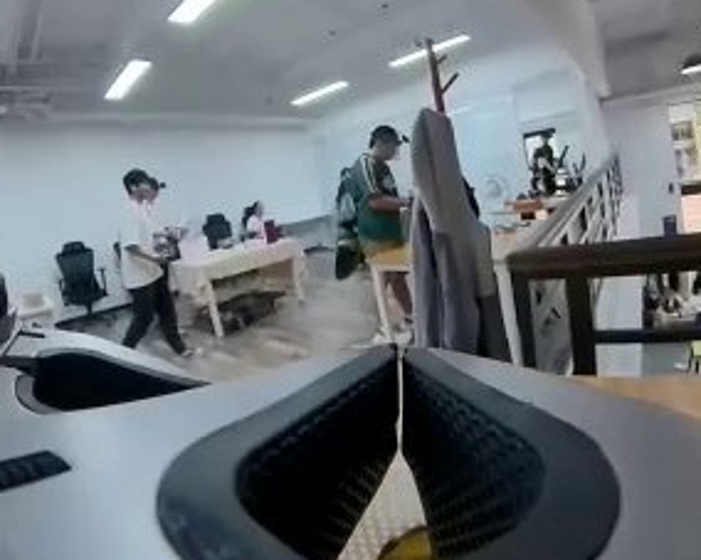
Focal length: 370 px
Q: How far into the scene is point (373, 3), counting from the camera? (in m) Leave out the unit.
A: 3.91
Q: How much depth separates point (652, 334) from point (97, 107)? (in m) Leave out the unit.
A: 3.84
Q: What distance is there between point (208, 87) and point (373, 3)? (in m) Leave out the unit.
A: 3.04
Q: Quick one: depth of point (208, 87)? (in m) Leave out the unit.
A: 5.34
